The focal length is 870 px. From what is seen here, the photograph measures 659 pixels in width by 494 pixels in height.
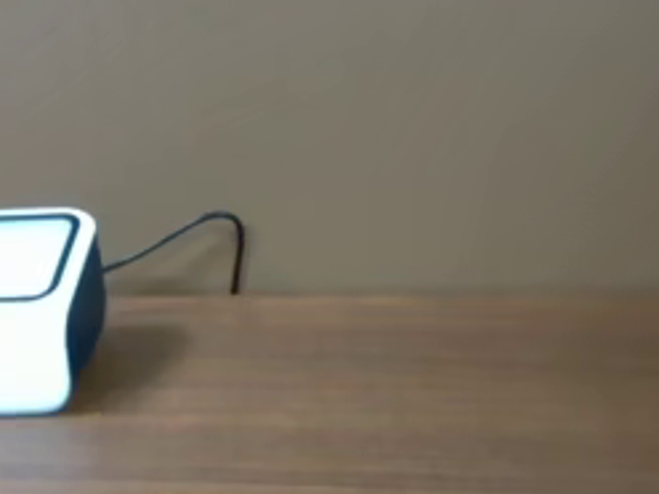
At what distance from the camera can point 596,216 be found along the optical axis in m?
0.60

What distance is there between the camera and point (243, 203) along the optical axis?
2.046 ft

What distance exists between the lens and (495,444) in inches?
17.34

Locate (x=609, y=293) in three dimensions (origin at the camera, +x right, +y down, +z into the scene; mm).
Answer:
(203, 34, 618)

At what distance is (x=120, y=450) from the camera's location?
45.5 cm

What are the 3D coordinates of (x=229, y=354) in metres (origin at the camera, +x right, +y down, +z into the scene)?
(-0.063, 0.070, 0.550)

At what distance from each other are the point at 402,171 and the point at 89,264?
22.0 cm

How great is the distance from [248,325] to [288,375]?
3.19 inches

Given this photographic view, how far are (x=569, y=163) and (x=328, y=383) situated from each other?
230 mm

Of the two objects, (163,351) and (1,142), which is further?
(1,142)

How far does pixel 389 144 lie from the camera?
1.959ft

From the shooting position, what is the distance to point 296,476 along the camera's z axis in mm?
425

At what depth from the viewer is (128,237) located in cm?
64.3

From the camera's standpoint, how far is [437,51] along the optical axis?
0.57 meters

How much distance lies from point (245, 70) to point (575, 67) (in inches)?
8.54

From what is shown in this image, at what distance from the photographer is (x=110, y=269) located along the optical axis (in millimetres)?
650

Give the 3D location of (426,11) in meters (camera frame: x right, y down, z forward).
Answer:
(0.063, -0.149, 0.563)

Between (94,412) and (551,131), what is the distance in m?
0.34

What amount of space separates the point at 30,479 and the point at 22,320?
0.09 meters
